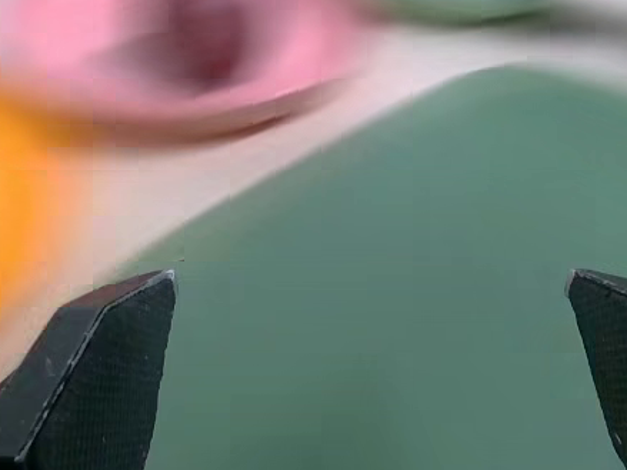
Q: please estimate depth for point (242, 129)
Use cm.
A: 26.1
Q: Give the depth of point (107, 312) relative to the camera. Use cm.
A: 7.4
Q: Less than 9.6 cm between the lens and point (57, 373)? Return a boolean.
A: True
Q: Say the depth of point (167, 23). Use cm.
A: 26.4
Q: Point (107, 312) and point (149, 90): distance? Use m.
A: 0.221
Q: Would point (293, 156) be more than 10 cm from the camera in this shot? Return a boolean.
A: True
